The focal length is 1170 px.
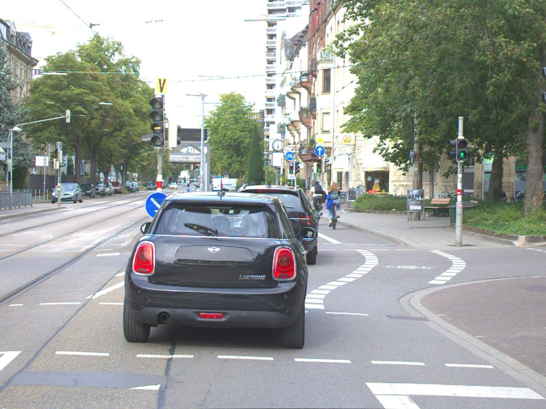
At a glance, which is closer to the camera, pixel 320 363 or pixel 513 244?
pixel 320 363

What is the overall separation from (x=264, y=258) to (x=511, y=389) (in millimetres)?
2337

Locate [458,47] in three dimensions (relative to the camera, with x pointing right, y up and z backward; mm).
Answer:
(5138, 4317, -32323)

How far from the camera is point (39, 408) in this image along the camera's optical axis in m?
7.74

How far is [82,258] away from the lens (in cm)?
2287

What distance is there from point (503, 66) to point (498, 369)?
2415cm

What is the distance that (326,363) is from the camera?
10.2 meters

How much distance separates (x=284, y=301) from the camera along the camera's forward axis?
33.3 feet

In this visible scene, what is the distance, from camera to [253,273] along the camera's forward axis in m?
10.2

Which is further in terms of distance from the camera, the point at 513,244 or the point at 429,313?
the point at 513,244

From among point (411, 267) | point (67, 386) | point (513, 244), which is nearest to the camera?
point (67, 386)

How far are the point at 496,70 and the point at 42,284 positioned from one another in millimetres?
19513

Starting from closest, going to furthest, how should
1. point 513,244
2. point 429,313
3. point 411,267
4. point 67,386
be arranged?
point 67,386 < point 429,313 < point 411,267 < point 513,244

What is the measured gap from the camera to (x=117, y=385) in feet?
28.5

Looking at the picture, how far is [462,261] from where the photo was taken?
23767mm

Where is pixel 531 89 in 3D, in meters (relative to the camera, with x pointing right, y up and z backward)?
(7.49, 3.32, -33.76)

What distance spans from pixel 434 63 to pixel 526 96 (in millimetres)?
2807

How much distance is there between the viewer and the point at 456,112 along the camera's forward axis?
36.4m

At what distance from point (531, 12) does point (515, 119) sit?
3917 millimetres

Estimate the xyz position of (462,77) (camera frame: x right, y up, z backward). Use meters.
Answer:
(5.34, 3.55, -32.85)

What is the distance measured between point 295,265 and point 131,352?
5.38 feet

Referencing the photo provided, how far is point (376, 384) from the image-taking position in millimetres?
9273
